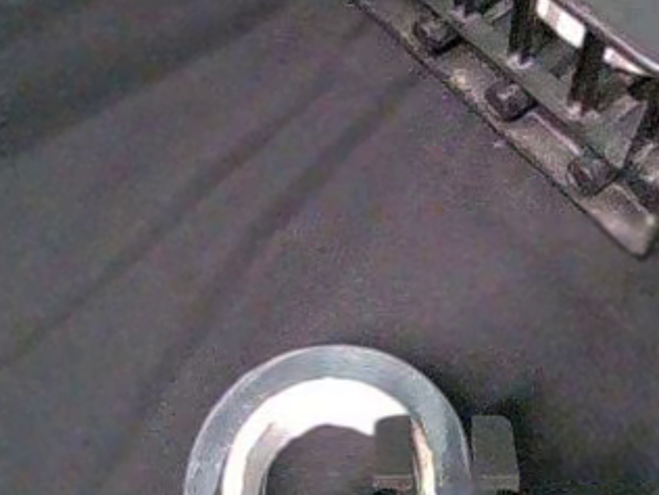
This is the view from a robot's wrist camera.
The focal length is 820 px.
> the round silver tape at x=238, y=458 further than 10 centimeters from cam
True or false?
true
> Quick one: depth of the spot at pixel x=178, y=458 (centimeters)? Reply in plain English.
Looking through the camera, the spot at pixel x=178, y=458 is about 20.1 centimeters away.
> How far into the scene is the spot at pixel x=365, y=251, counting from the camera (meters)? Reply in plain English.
The estimated depth of the spot at pixel x=365, y=251 from the camera is 0.219 meters.
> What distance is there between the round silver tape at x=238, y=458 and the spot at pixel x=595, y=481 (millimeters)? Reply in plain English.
Measured point to point, the round silver tape at x=238, y=458 and the spot at pixel x=595, y=481 are 81 millimeters apart.
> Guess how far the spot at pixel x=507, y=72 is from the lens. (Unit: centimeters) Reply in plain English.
The range from the camera to the spot at pixel x=507, y=72 is 21.6 centimeters.
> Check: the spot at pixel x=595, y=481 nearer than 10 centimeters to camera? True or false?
false
